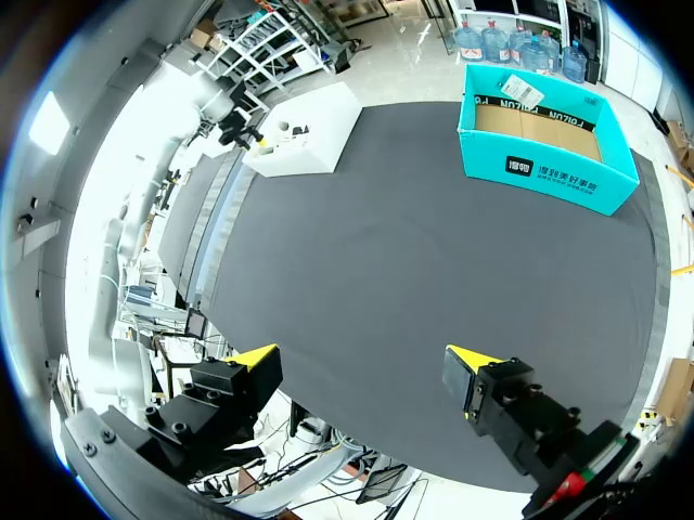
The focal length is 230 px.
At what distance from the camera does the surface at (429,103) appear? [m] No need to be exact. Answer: Roughly 0.57 metres
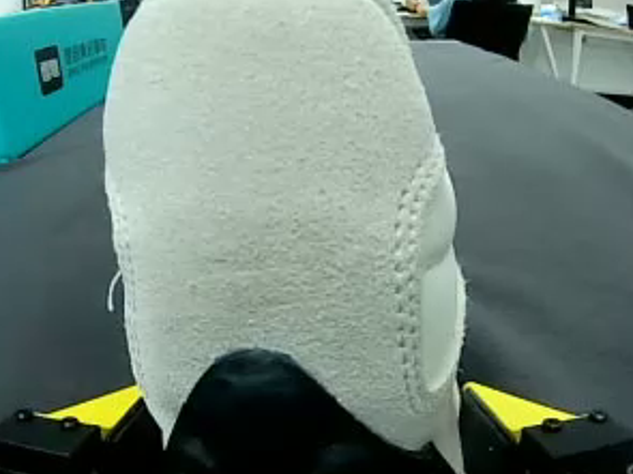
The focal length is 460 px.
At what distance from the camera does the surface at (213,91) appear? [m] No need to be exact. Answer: Roughly 0.07 metres
